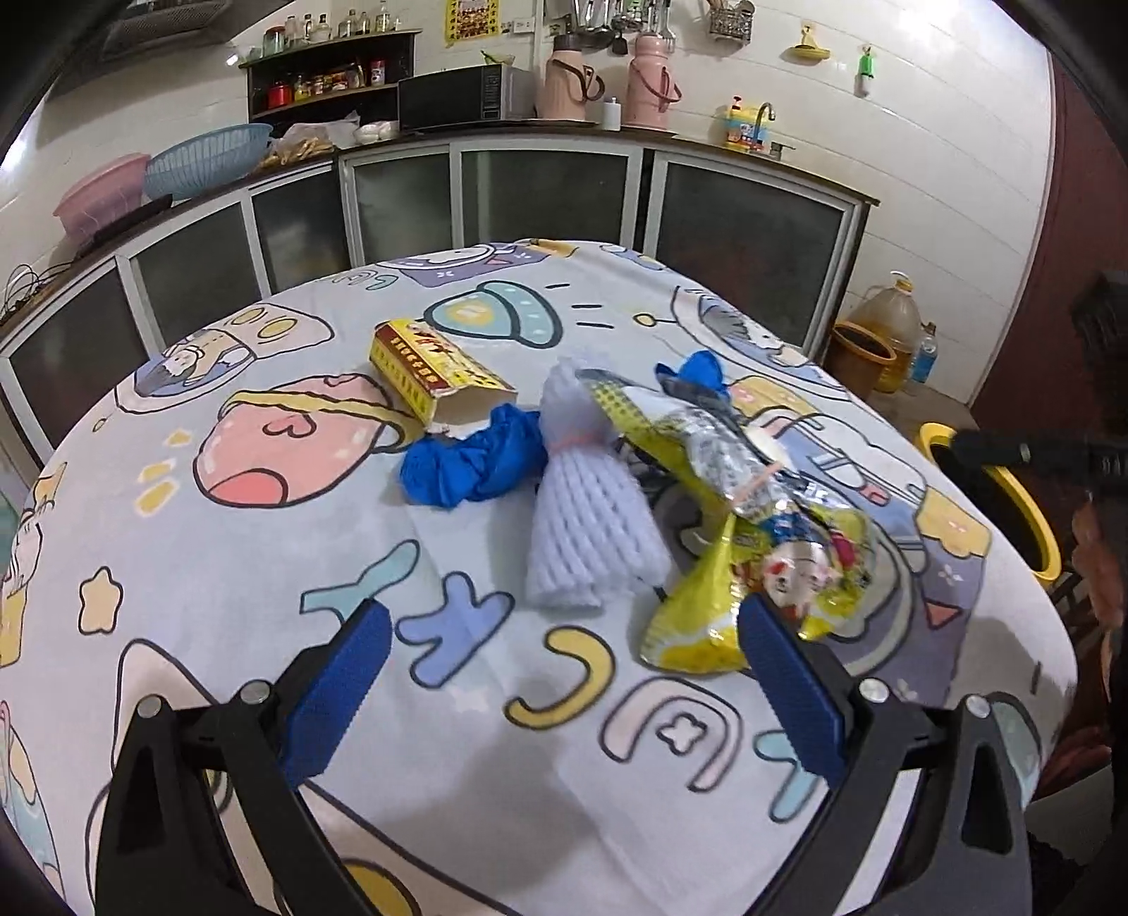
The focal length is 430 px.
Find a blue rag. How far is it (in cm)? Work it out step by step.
Location: (476, 468)
Endpoints: (404, 491), (540, 433)
Size in pixels = sqrt((540 - 404)^2 + (491 - 433)^2) = 148 px
Physical size ≈ 7.9 cm
Depth = focal length * physical size / size in pixels = 430 * 7.9 / 148 = 23.0 cm
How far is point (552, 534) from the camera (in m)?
0.18
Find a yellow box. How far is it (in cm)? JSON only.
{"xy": [448, 389], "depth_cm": 22.5}
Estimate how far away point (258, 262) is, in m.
1.02
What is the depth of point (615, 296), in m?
0.44
